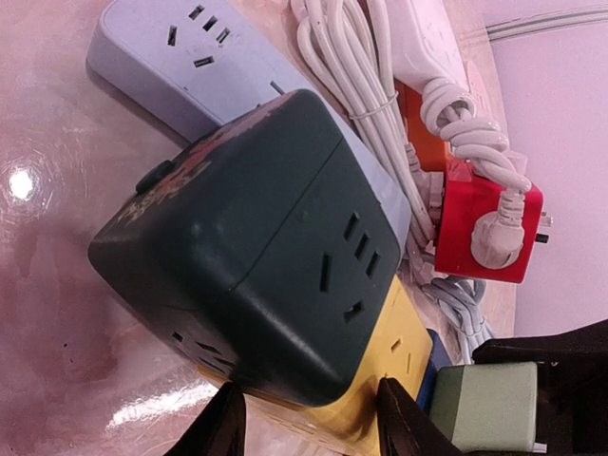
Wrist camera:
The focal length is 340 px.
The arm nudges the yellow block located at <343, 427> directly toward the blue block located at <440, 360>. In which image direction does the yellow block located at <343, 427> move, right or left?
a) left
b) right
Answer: b
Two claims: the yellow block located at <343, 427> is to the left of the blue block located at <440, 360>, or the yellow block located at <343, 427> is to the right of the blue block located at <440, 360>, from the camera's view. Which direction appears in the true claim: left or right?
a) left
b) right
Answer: a
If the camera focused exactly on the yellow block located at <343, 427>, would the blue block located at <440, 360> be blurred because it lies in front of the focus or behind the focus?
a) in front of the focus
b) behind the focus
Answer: b
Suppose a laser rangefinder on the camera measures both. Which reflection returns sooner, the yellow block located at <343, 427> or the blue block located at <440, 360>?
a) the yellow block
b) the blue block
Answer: a
